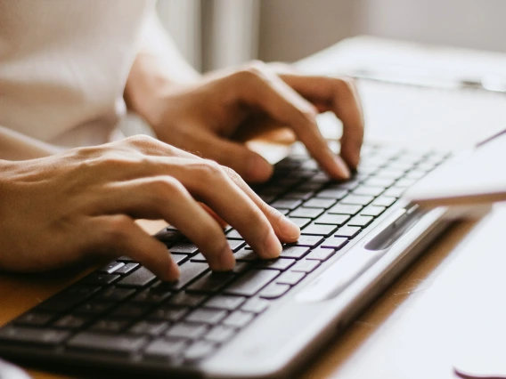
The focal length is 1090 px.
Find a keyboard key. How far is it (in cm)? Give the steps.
Pixel: (107, 342)
Endpoints: (68, 342), (144, 343)
Apparent size = √((144 - 68)² + (343 - 342)²) = 76 px
Real size ≈ 3.4 cm
Depth = focal length × real size / apparent size = 1090 × 3.4 / 76 = 48.8 cm
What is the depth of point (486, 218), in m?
0.666
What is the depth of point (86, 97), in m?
0.720
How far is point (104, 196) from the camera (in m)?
0.550
